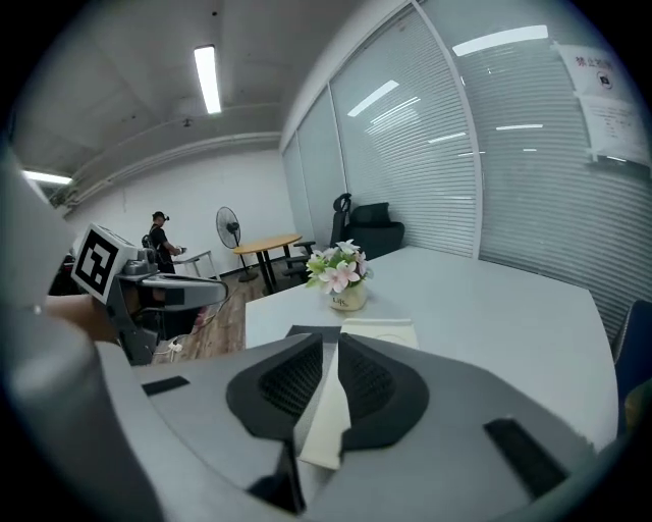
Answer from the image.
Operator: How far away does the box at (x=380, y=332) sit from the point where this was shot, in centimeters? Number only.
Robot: 26.2
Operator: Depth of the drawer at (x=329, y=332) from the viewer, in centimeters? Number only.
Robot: 34.3
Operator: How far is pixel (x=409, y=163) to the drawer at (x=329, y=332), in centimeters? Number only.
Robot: 98.6
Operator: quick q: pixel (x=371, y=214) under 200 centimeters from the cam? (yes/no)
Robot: yes
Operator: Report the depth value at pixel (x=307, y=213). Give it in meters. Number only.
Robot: 2.455
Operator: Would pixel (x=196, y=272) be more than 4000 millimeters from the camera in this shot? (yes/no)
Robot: no
